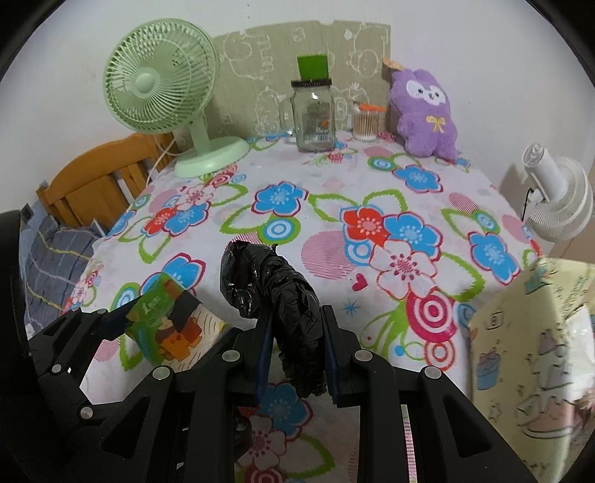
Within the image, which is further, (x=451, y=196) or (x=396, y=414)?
(x=451, y=196)

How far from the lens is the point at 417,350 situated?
5.91 inches

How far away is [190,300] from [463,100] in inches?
26.93

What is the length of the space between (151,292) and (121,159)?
649 millimetres

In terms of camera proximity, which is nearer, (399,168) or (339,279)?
(339,279)

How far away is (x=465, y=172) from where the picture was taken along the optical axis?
1.065 feet

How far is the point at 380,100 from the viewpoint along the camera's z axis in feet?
1.368

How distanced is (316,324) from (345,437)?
9.6 cm

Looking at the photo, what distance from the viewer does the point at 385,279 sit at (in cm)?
19.9

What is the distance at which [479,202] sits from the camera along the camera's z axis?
263 mm

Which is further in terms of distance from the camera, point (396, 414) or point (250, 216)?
point (250, 216)

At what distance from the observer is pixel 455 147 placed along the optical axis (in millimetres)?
344

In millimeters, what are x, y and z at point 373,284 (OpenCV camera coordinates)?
(70, 27, 197)

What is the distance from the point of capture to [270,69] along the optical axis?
386mm

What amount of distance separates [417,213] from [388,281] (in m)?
0.118

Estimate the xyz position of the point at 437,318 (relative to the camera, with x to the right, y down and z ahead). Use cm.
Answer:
(12.1, 5.5, 16.4)

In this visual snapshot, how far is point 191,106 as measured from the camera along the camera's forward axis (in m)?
0.284

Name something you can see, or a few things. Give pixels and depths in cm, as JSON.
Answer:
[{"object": "crumpled black bag", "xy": [285, 297], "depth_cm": 10.5}]
